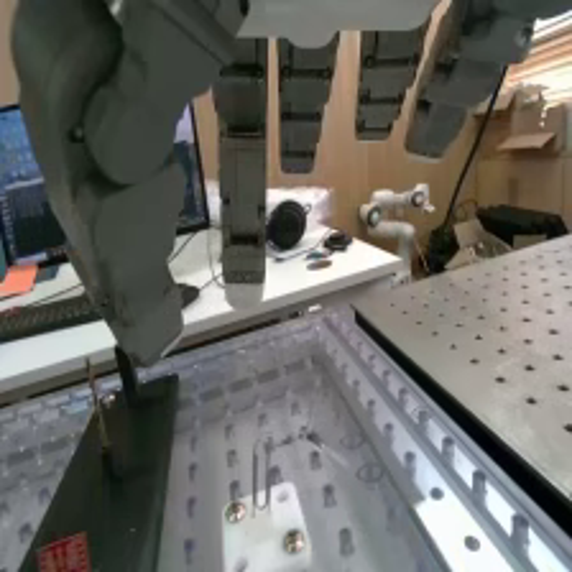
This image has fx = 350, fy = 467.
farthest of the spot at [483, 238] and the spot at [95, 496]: spot at [483, 238]
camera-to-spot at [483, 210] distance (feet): 8
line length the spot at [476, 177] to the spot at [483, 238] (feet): 3
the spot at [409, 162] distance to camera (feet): 9
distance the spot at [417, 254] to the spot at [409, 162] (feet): 2
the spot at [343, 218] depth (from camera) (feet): 9
